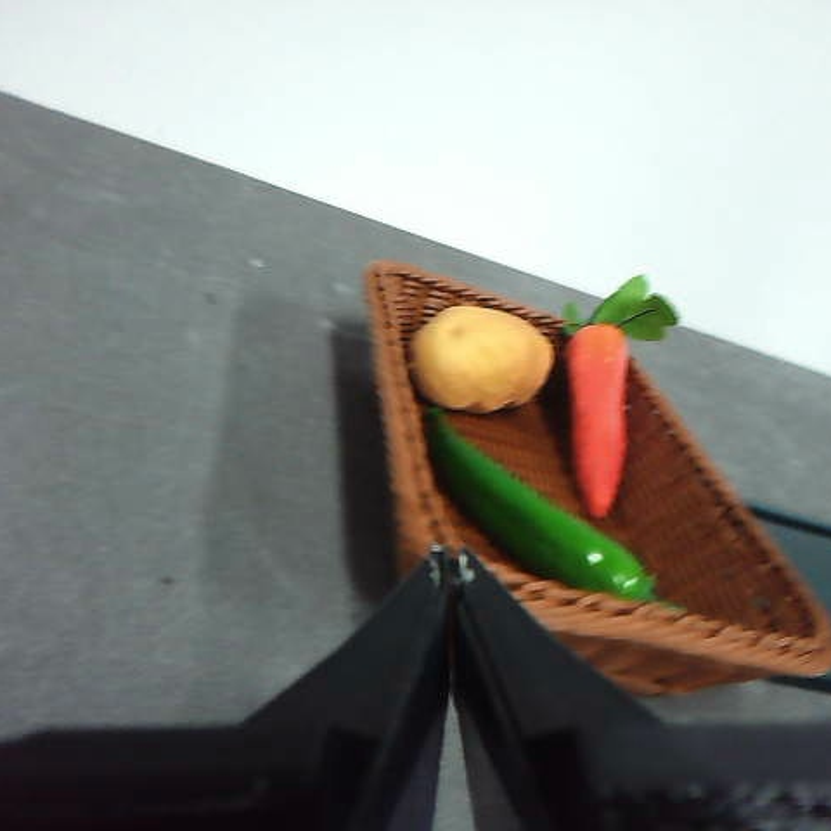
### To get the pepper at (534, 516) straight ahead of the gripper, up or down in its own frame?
Down

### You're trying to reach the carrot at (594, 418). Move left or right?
Right

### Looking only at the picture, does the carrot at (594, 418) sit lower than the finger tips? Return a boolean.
False

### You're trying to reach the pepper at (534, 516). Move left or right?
Right

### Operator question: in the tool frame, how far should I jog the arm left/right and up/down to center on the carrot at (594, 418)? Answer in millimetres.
84 mm to the right and 89 mm down

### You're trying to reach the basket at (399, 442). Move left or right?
Left

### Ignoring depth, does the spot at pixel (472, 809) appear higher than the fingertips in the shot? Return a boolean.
False

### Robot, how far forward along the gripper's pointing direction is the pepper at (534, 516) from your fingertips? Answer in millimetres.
About 201 mm

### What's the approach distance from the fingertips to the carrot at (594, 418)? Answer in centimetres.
About 31 cm

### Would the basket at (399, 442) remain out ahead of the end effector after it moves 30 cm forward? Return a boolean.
False

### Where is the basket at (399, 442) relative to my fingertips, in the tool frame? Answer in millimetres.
21 mm to the left, 47 mm down and 174 mm forward

